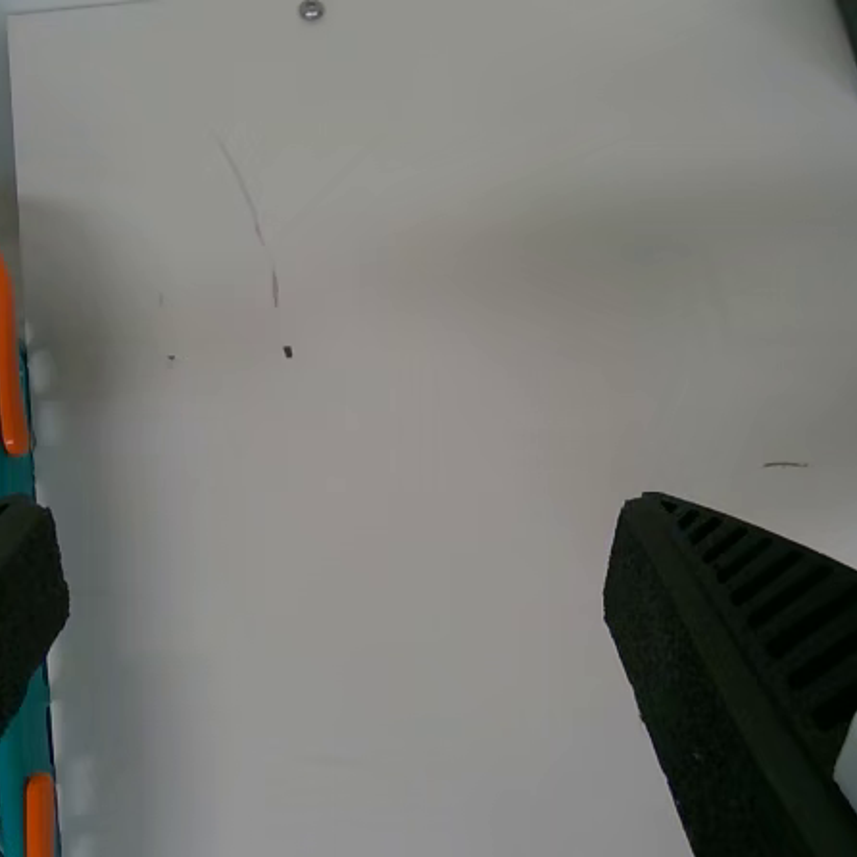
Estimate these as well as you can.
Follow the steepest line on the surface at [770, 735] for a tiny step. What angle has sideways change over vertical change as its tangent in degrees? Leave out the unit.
41

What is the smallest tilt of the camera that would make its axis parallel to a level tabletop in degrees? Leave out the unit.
74

